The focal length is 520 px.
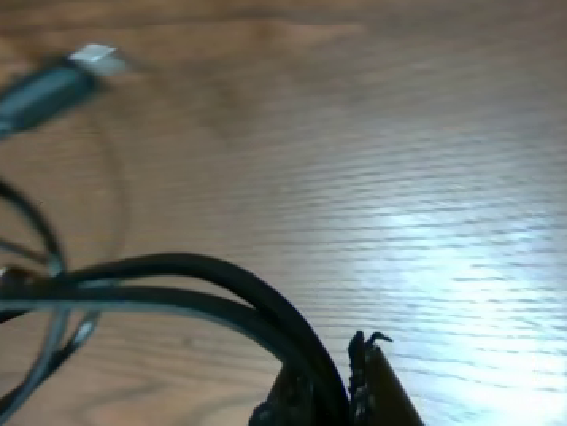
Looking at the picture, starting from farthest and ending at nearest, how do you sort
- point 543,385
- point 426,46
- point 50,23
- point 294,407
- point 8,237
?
point 8,237 > point 50,23 > point 543,385 > point 426,46 > point 294,407

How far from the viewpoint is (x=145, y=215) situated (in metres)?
0.279

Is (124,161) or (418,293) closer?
(418,293)

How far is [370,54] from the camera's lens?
0.195m

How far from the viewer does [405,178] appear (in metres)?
0.209

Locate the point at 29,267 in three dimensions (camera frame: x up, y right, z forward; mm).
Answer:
(-35, -160, 339)

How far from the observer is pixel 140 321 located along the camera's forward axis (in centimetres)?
31.6

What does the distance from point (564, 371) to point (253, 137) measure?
16.9cm

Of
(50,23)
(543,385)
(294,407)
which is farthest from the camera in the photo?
(50,23)

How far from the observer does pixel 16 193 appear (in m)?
0.315

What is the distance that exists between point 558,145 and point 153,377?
0.884 feet

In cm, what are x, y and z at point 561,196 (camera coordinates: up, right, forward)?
(0.6, 10.4, 18.5)

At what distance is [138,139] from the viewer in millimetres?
260

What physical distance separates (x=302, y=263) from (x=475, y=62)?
12.0cm

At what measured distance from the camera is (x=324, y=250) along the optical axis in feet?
0.787

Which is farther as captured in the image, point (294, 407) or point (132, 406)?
point (132, 406)

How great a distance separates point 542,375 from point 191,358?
192 mm

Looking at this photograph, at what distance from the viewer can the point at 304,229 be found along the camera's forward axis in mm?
240

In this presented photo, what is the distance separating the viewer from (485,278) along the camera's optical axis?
21.1cm

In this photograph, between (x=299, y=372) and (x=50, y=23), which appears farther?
(x=50, y=23)

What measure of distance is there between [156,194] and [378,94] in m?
0.129

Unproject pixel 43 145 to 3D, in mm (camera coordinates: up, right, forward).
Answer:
(37, -129, 290)
